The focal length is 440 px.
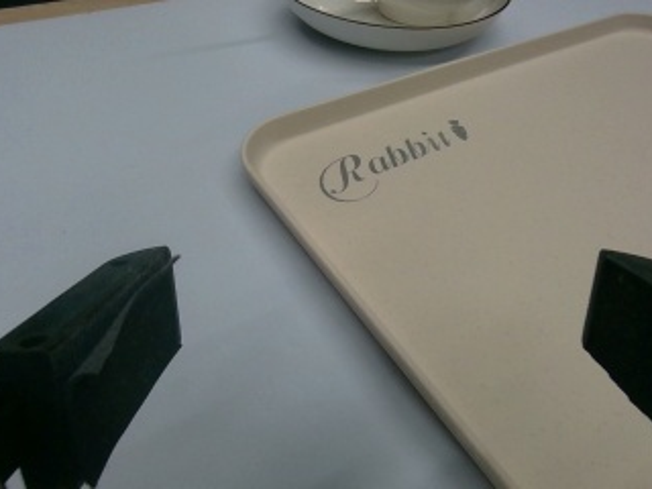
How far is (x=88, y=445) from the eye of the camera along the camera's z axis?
0.065 metres

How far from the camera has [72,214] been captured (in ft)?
0.691

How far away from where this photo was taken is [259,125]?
9.32 inches

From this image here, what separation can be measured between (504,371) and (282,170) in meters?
0.141

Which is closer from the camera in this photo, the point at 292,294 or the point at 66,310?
the point at 66,310

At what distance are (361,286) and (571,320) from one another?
0.084 meters

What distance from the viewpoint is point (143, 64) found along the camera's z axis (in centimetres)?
30.9

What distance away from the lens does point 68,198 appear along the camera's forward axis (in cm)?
21.8

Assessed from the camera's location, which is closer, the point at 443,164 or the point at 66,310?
the point at 66,310

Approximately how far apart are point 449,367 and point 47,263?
17.0cm

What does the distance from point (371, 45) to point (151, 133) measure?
0.159 m

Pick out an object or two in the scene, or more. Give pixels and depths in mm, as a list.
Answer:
- tray (518, 235): 203 mm

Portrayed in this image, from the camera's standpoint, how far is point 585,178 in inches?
9.13

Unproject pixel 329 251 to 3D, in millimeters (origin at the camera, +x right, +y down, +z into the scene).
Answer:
(2, 3, 193)

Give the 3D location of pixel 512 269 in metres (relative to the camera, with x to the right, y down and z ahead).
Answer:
(0.081, 0.011, 0.189)

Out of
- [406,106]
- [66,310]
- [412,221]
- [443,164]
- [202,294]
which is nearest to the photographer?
[66,310]

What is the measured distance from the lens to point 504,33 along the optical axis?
357 mm

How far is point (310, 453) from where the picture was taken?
139 millimetres
